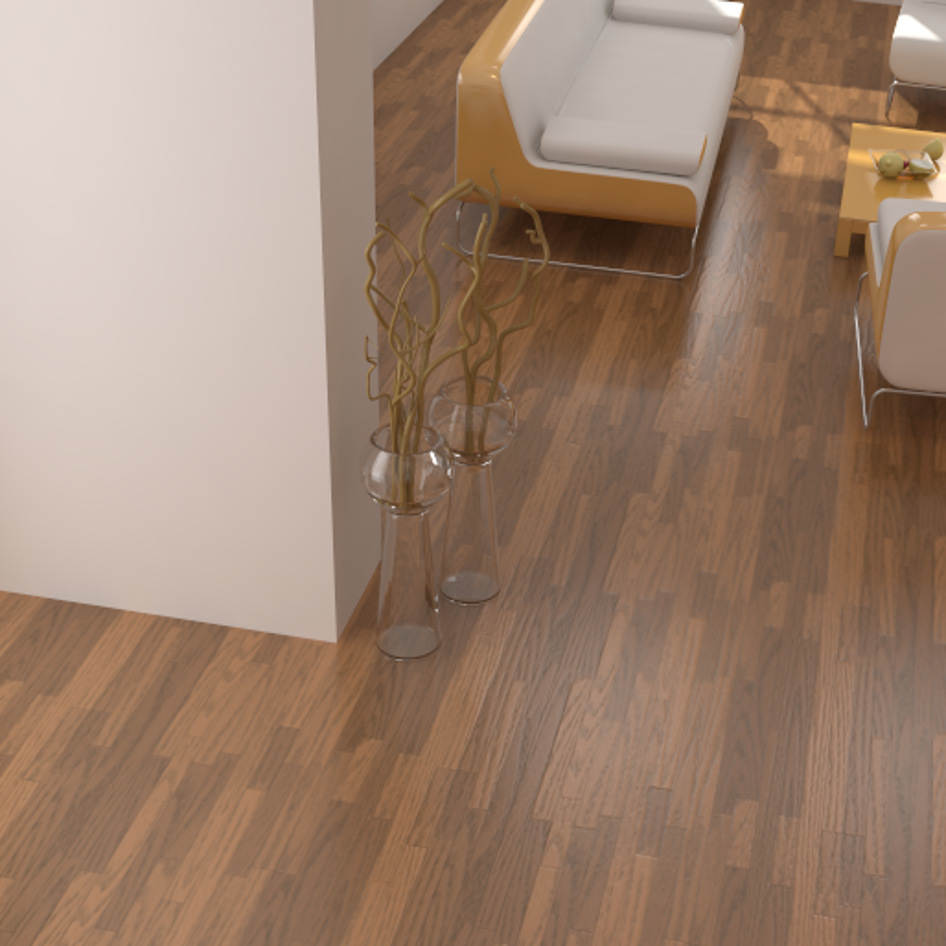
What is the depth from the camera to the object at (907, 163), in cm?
606.7
